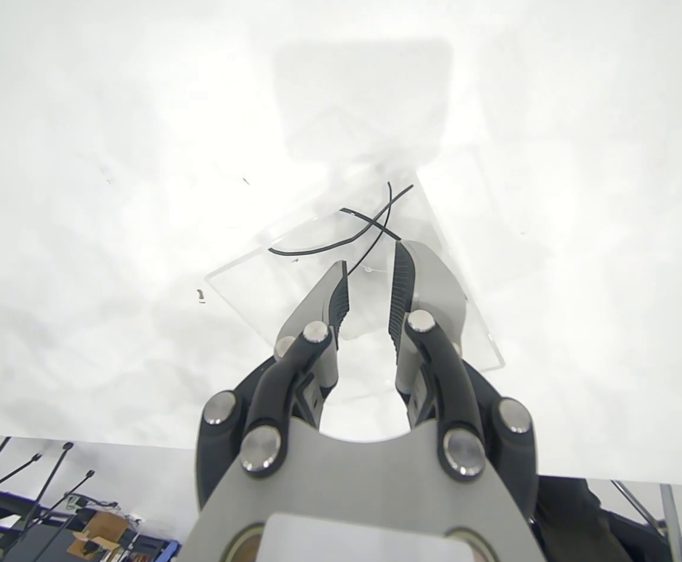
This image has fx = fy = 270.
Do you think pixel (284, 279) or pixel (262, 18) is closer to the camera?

pixel (262, 18)

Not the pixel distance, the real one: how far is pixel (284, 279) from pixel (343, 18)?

125 millimetres

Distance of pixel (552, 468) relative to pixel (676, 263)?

206 millimetres

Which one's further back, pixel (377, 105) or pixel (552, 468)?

pixel (552, 468)

